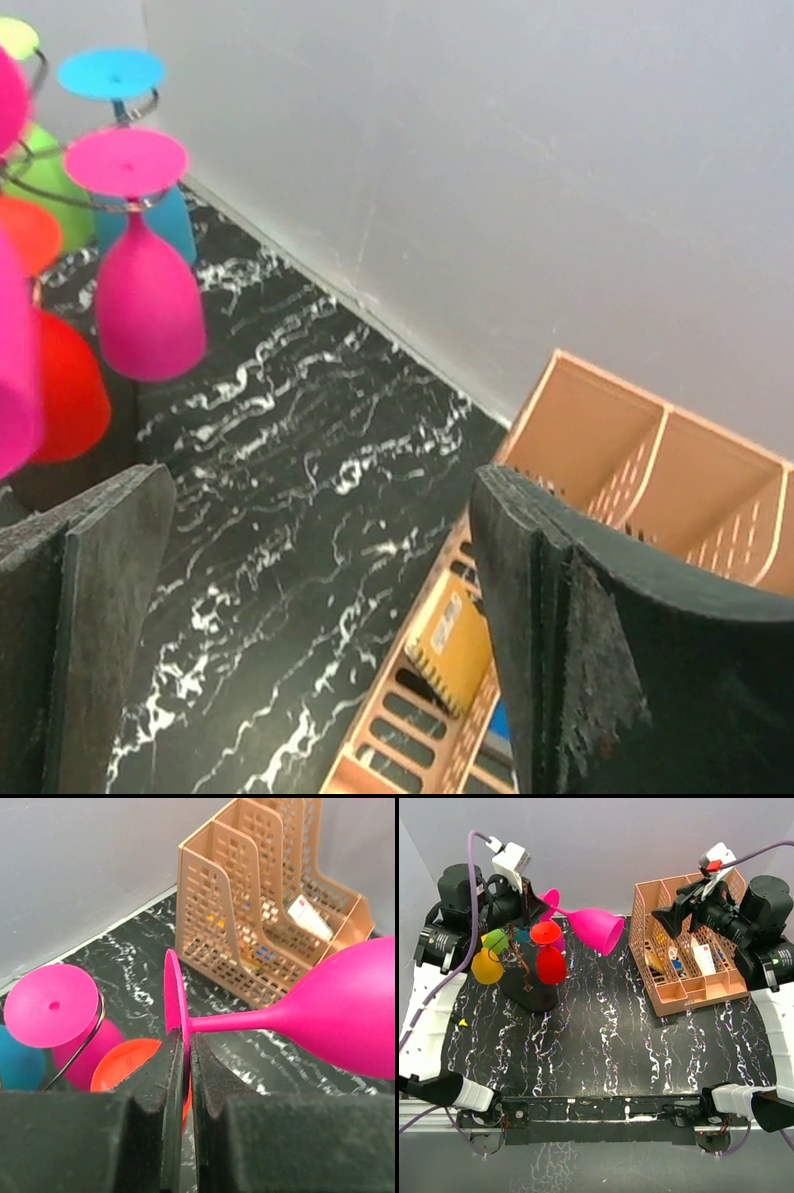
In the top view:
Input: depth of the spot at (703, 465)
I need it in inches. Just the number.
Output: 18.2
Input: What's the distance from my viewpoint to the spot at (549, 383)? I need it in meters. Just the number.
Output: 0.472
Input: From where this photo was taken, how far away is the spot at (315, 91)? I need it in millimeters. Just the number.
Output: 720
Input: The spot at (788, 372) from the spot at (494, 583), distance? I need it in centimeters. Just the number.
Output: 52.8
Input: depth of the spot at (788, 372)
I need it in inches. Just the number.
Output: 22.0
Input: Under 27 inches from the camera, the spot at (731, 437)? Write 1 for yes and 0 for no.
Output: 1
